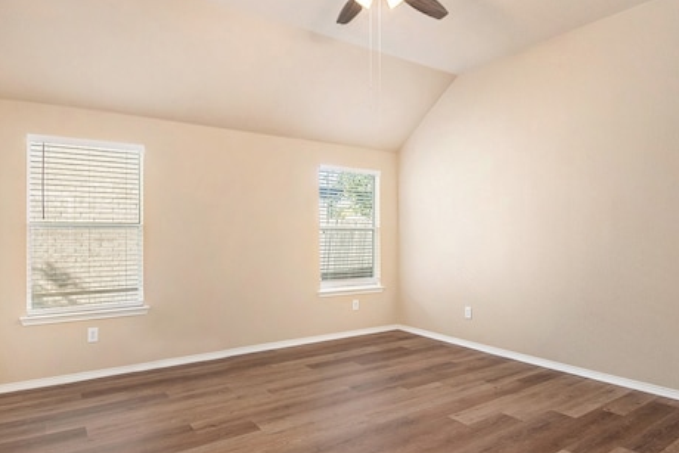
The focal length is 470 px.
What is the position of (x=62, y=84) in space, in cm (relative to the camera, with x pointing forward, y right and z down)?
(394, -222, -114)

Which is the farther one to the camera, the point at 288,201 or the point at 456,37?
the point at 288,201

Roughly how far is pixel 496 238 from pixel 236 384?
9.32 feet

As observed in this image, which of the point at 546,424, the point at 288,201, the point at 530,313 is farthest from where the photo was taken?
the point at 288,201

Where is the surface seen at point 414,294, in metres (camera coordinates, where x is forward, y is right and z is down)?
(5.79, 0.95, 0.85)

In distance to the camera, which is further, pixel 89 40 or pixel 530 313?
pixel 530 313

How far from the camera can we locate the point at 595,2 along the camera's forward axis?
3.46 metres

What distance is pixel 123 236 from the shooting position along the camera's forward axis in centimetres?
442

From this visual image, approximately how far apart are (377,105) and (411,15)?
144 cm

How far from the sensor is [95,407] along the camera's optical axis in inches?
137

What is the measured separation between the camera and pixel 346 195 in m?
5.72

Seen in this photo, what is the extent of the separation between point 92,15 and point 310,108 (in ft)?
6.83

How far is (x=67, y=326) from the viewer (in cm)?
411

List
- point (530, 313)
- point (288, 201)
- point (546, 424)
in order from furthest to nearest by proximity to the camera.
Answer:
point (288, 201)
point (530, 313)
point (546, 424)

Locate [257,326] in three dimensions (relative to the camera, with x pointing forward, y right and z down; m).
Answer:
(5.03, -0.86, 1.07)

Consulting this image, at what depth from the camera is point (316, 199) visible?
17.8 ft

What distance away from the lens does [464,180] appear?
5.05 metres

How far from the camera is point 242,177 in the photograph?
16.3 ft

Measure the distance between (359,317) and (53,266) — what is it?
3.20 m

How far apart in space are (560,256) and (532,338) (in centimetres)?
86

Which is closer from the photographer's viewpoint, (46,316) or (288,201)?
(46,316)

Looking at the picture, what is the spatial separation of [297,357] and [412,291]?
1801 millimetres

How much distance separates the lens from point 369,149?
229 inches
